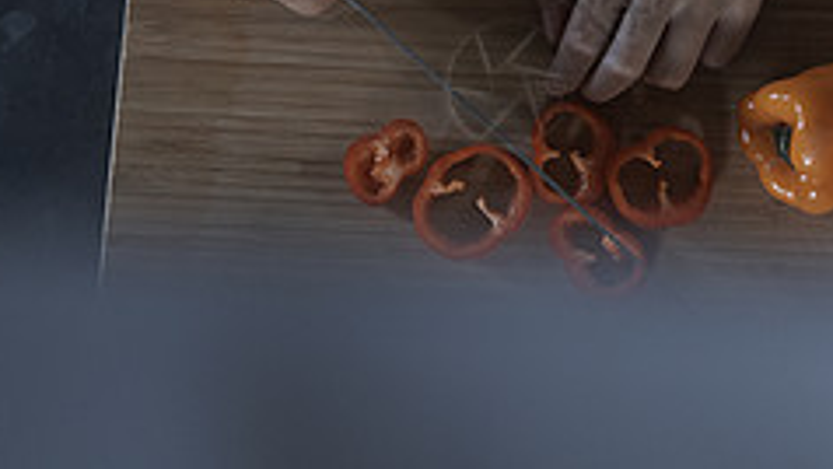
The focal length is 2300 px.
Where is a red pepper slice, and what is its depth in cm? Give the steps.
Position in the image: (470, 201)
Opposite edges: (425, 239), (519, 162)
Size in the image = sqrt((519 - 425)^2 + (239 - 162)^2) = 122 px
Physical size ≈ 4.6 cm
Distance = focal length * physical size / size in the image = 2300 * 4.6 / 122 = 86.7 cm
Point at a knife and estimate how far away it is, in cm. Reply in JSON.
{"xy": [442, 82], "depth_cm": 85.9}
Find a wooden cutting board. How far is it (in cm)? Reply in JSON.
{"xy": [474, 22], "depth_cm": 88.3}
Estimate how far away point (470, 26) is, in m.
0.882
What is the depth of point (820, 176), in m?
0.846
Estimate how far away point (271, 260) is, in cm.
85.7
